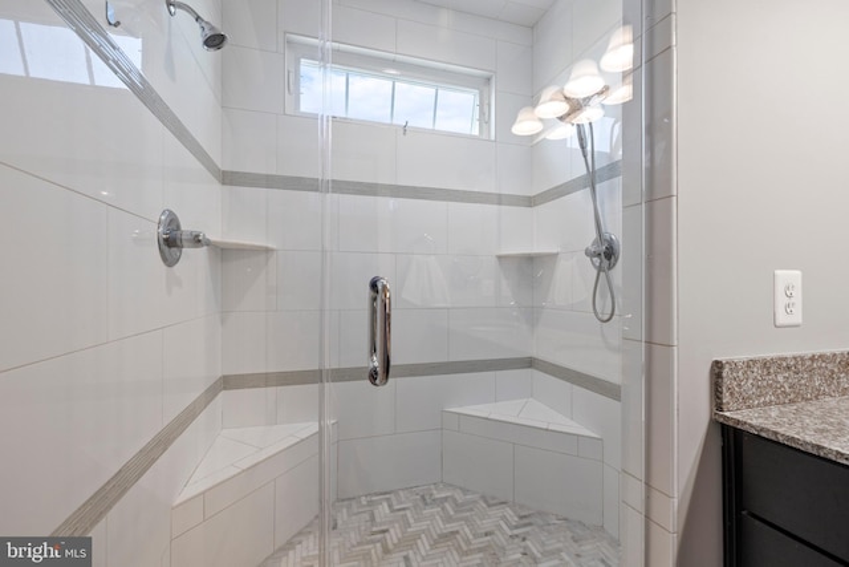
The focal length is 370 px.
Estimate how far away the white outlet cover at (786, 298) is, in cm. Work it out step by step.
Edges: (788, 269), (788, 326)
Real span ≈ 14.4 cm
Apparent span = 326 − 269 = 57 px
Depth = focal length × real span / apparent span = 370 × 14.4 / 57 = 93.5 cm
